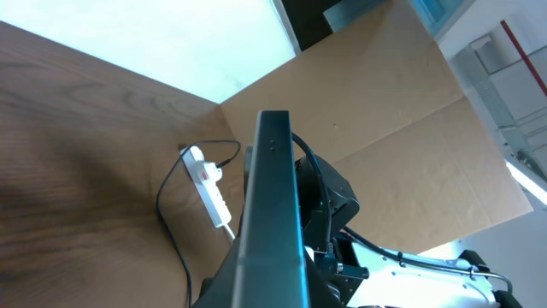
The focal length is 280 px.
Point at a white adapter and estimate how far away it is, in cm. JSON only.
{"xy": [206, 174], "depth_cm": 65.4}
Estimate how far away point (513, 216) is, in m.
0.873
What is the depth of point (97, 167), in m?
0.429
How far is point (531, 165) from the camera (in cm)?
319.7
